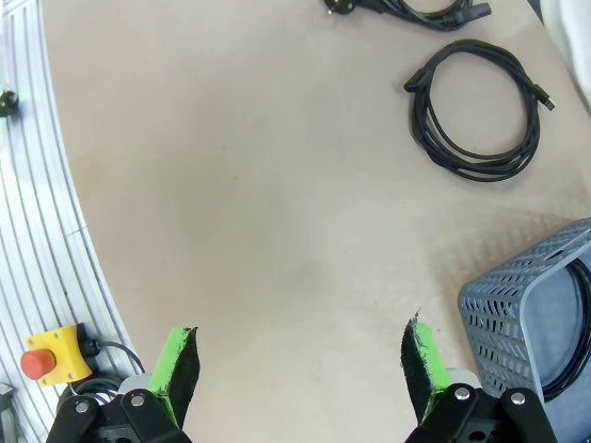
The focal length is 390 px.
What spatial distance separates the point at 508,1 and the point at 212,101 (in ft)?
1.30

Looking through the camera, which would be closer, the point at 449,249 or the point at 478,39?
the point at 449,249

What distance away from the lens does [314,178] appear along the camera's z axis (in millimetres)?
358

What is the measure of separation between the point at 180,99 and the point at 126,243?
0.495ft

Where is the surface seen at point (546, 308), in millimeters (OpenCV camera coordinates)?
(275, 95, 352)

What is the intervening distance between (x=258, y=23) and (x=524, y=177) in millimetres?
331

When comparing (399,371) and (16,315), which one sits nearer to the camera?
(399,371)

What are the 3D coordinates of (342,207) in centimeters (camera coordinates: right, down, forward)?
(4.4, -1.3, 35.7)

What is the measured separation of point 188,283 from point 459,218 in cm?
27.0

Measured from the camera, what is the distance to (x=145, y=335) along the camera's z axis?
1.112 feet

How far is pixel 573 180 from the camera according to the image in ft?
1.22

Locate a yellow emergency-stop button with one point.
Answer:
(49, 353)

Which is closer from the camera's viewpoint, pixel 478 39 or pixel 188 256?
pixel 188 256

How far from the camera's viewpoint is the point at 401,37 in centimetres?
37.7

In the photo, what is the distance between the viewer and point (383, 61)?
37.3 centimetres

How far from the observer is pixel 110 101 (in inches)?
14.11

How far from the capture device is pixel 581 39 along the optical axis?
345mm

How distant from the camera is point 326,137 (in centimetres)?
36.3
